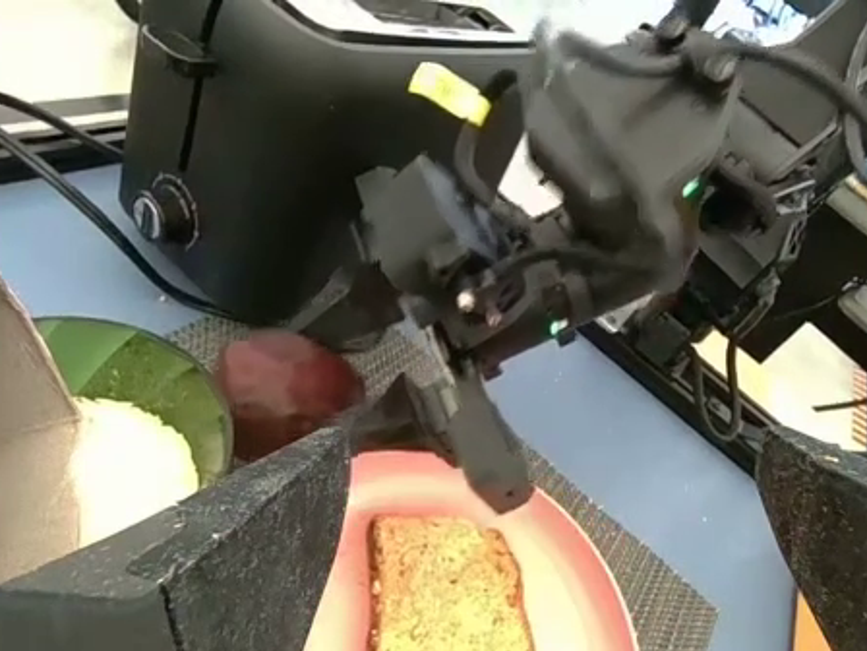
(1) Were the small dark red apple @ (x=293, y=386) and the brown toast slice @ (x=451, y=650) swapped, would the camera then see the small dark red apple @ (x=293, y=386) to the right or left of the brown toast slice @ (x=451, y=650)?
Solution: Right.
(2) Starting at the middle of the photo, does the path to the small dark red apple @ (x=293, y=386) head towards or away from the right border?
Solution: Away from.
